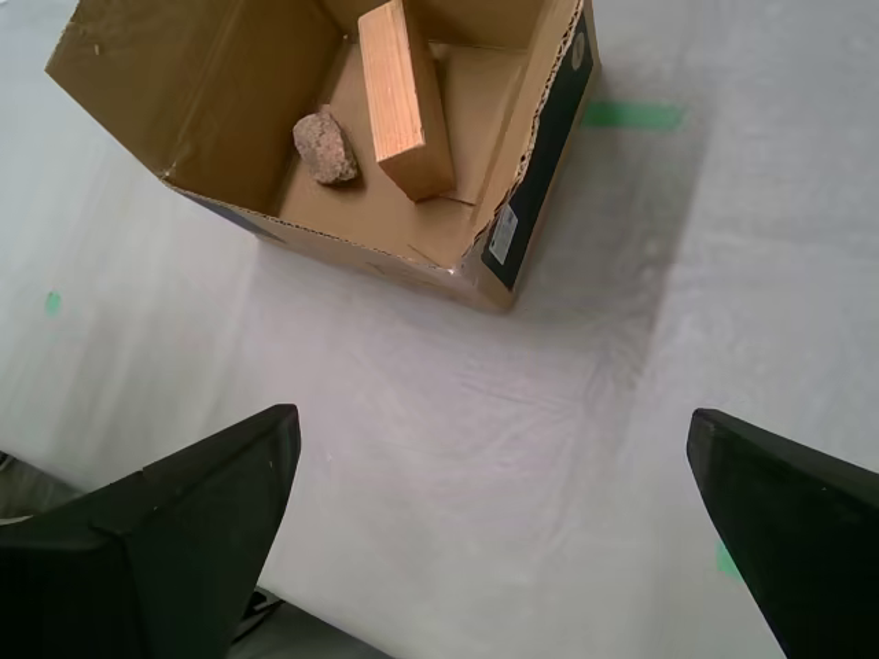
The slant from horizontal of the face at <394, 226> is 2°.
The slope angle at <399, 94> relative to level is 3°.
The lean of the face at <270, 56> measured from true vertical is 2°.
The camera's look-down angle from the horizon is 66°.
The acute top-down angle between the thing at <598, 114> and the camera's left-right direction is 15°.
